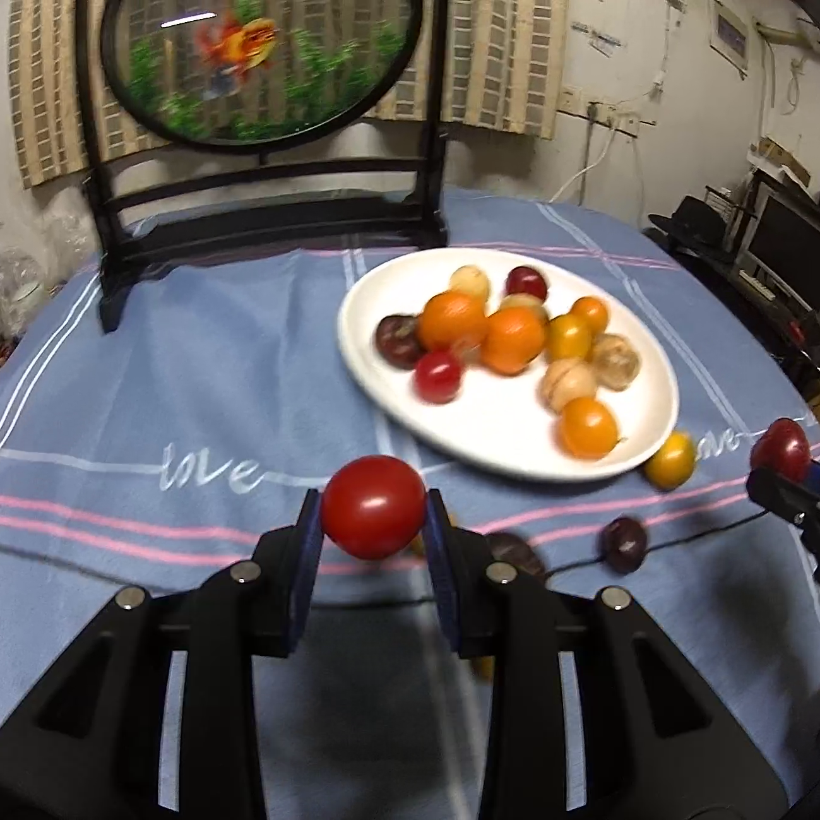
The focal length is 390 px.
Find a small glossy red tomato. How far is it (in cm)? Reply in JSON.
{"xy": [376, 499], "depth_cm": 10.5}
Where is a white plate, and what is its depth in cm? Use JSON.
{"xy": [495, 425], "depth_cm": 23.1}
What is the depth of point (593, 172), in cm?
90.2
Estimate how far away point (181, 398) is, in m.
0.239
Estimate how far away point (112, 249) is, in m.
0.309
